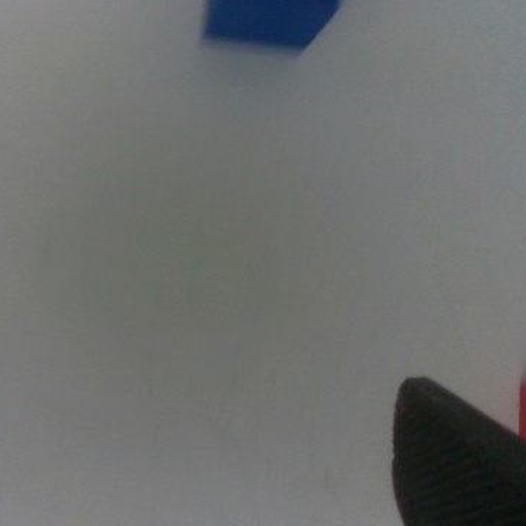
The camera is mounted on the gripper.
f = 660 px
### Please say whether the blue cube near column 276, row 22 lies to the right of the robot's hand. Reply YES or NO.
YES

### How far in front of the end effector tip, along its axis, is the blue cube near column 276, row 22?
approx. 20.2 cm

